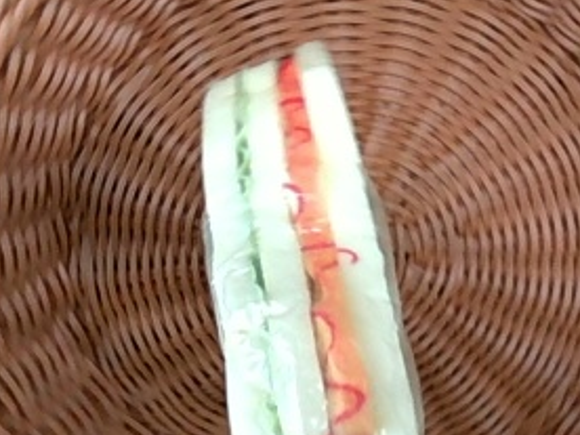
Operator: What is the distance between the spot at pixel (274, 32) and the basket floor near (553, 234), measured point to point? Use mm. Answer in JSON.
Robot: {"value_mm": 131}
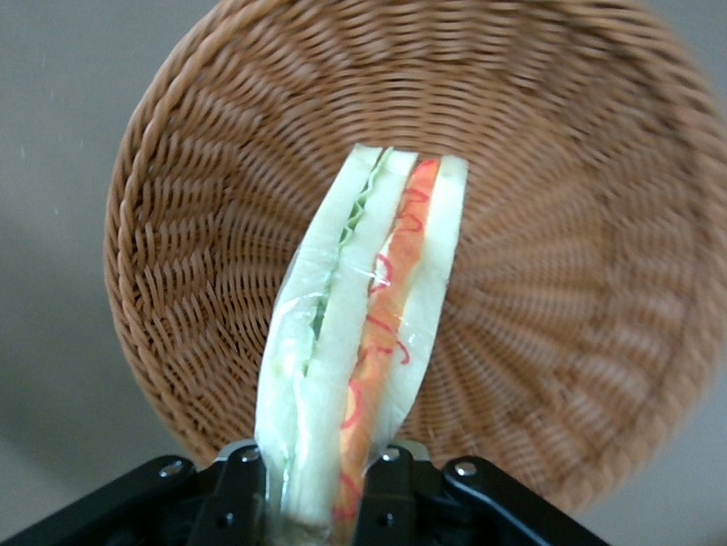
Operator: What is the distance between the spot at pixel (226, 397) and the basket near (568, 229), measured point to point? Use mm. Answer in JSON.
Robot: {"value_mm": 212}
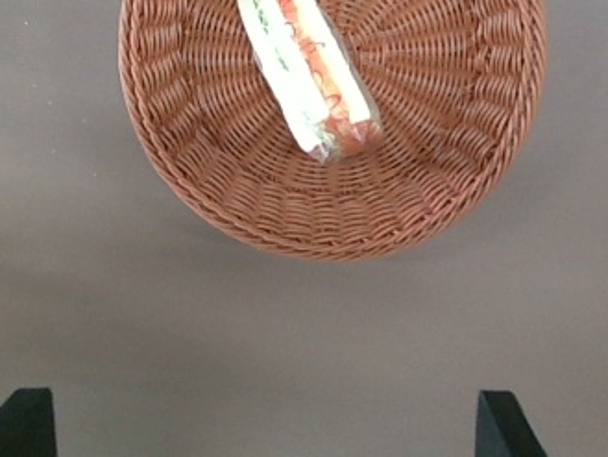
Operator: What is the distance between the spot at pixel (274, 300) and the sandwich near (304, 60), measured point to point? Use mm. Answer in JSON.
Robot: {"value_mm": 229}
